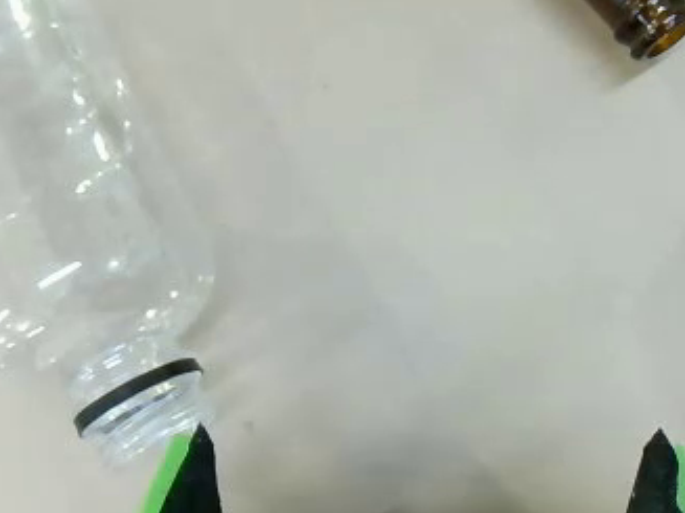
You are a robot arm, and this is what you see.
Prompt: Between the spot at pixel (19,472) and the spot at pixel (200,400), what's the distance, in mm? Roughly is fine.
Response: 83

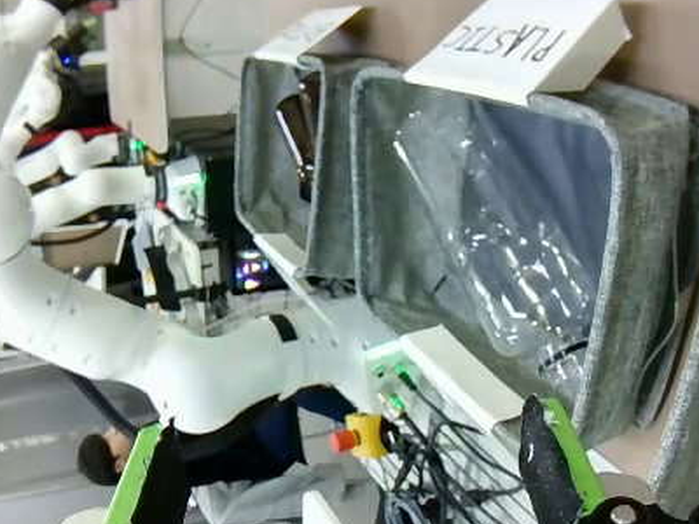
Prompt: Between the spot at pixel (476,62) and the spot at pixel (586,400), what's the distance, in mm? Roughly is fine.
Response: 218

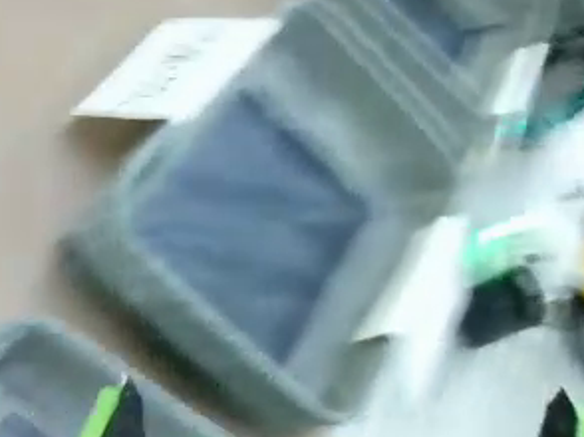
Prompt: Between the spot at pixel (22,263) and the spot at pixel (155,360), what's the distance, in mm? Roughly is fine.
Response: 115

